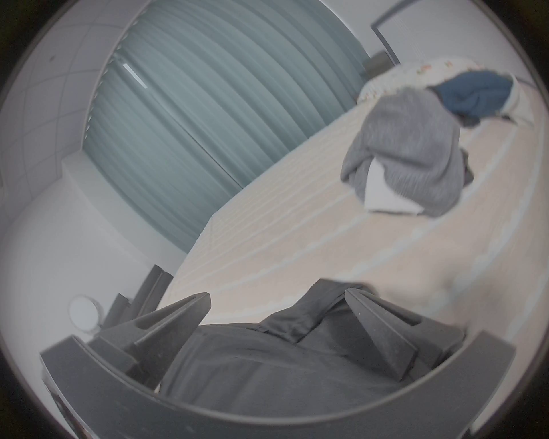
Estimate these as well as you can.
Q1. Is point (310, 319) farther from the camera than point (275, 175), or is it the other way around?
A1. That's point (275, 175).

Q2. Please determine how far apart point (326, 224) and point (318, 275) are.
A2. Around 9.7 cm, point to point.

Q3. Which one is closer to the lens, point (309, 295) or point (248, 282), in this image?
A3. Point (309, 295), I think.

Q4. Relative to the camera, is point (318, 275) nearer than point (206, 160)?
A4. Yep.

